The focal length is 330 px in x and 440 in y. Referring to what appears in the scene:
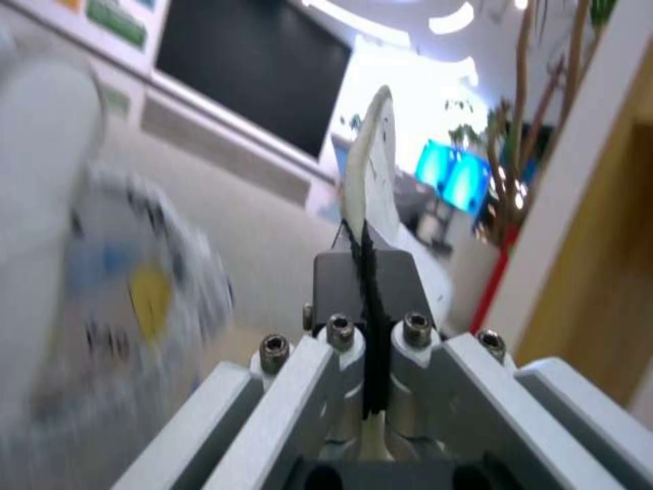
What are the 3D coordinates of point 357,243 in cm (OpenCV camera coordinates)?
(1.2, 0.0, 13.1)

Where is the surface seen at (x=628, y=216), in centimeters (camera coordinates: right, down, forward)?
(52.1, -3.7, 56.7)

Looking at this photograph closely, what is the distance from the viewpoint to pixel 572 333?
1.995 ft

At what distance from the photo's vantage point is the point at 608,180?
528 mm

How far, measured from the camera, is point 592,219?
0.542 metres

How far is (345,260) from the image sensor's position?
0.408 feet

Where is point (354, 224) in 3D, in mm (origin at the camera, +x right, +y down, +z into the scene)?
(11, -6, 134)

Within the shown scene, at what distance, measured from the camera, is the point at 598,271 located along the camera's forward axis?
22.87 inches

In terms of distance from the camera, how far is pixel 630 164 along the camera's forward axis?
1.733ft

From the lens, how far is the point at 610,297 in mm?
618

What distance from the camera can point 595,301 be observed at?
0.606m

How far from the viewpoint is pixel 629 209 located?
0.563 metres
